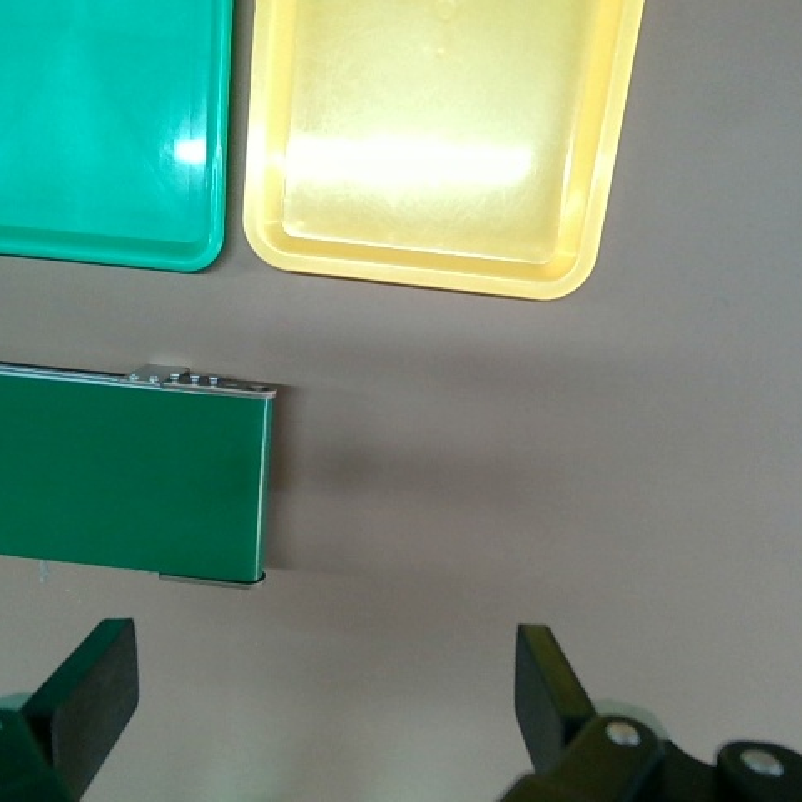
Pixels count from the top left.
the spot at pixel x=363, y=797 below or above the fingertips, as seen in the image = below
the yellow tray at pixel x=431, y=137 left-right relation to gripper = right
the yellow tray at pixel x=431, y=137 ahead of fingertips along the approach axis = 0.353 m
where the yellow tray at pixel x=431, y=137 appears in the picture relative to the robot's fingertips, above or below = above
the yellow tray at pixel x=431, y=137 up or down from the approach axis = up
